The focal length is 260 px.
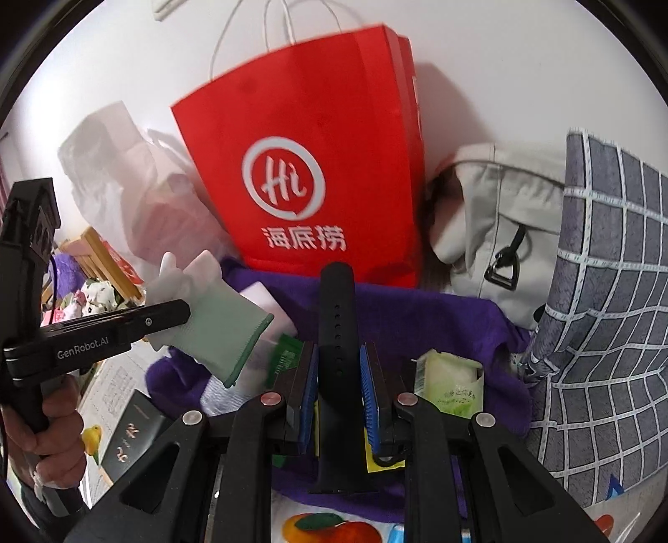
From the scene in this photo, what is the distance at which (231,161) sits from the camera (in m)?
0.217

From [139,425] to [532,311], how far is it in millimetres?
399

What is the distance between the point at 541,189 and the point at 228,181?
11.54 inches

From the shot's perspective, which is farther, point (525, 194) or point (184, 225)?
point (184, 225)

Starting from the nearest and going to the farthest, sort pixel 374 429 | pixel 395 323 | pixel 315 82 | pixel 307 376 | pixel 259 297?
pixel 374 429
pixel 307 376
pixel 315 82
pixel 395 323
pixel 259 297

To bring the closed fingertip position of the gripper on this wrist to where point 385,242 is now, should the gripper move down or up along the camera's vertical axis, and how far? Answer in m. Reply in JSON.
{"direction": "up", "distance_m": 0.076}

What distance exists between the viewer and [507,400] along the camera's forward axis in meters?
0.151

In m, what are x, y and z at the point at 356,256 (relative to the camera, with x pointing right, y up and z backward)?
(0.017, 0.028, -0.256)

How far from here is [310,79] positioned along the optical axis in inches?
5.76

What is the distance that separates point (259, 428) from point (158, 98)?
0.528 meters

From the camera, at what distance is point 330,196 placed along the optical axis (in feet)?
0.709

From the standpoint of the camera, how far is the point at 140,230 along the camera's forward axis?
244 mm

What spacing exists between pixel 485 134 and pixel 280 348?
0.332 m

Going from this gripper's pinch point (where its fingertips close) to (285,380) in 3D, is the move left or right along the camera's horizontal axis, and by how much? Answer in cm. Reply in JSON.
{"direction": "left", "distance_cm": 2.1}

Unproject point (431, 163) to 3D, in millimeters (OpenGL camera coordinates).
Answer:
(112, 147, -274)

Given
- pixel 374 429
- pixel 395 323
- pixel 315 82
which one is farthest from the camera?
pixel 395 323

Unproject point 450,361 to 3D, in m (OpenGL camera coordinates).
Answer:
(0.082, -0.057, -0.172)

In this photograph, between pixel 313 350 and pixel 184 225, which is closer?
pixel 313 350

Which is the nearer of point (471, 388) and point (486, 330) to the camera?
point (471, 388)

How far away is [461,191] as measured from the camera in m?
0.212

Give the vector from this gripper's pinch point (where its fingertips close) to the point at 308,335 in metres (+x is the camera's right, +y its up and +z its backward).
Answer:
(-0.036, -0.020, -0.152)

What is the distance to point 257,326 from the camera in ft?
0.646

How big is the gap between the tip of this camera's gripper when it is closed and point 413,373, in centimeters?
9.5

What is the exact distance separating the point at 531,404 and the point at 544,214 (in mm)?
149

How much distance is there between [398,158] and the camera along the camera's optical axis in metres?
0.177

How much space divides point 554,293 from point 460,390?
0.328ft

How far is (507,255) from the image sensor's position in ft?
0.645
